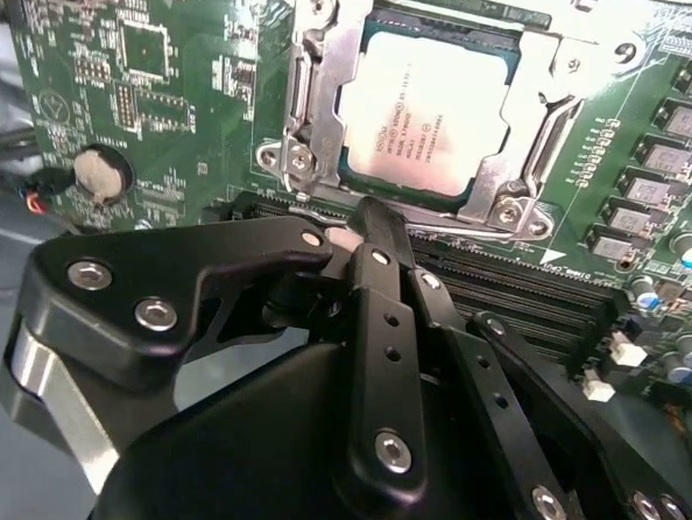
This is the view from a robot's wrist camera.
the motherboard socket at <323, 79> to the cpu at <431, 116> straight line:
34 millimeters
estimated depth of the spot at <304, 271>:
106 millimeters
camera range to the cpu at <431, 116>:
134 millimeters
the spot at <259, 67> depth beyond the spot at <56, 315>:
80 millimeters
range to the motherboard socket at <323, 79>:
136 millimeters
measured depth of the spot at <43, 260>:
68 millimeters
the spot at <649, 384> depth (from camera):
185 millimeters
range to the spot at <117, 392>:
67 millimeters
